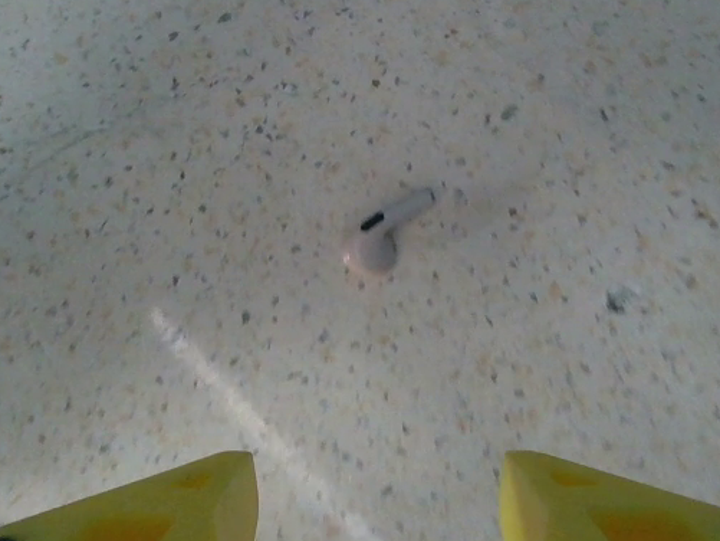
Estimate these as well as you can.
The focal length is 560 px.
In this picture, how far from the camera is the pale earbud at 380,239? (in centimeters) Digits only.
16.9
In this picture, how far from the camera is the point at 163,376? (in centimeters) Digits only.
19.6
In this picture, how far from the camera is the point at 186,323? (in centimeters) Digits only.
19.3
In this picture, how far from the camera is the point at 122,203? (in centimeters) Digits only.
19.4
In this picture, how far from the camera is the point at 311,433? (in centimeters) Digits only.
18.7
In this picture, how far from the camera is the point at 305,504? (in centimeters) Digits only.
19.0
